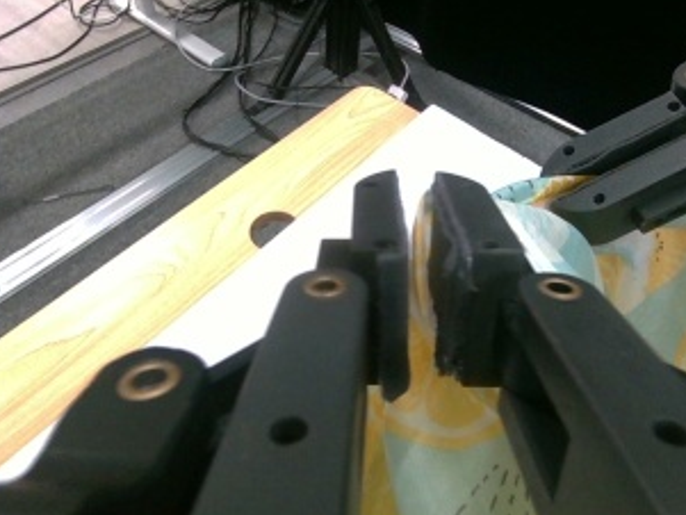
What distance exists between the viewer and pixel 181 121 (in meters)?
1.476

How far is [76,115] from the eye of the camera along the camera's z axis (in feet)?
4.803

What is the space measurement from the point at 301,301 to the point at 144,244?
43.8cm

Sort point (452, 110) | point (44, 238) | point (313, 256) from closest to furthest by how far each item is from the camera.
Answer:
point (313, 256) < point (44, 238) < point (452, 110)

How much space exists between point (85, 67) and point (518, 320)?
1831mm

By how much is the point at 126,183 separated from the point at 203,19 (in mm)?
784

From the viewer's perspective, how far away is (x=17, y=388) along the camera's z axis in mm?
388

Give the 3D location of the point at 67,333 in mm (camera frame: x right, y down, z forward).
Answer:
(-223, 62, 414)

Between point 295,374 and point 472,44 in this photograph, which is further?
point 472,44

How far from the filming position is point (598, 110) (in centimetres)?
126.4

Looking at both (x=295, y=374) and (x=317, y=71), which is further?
(x=317, y=71)

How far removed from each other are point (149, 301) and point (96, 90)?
135.1 centimetres

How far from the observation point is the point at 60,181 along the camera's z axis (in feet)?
4.336

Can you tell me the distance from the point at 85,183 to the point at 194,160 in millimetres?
277

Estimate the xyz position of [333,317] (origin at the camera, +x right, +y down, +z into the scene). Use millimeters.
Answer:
(-1, 8, 65)

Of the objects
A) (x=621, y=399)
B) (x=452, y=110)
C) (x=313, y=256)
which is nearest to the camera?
(x=621, y=399)

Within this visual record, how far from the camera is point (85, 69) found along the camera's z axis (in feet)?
5.198

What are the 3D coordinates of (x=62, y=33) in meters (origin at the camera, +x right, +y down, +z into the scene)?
(-0.906, -0.729, 1.663)

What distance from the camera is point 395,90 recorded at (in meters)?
1.562

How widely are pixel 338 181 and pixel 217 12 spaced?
155.5cm

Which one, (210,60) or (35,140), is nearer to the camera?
(35,140)

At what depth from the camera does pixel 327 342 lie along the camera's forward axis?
6.1 centimetres

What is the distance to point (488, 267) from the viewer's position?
0.077 metres
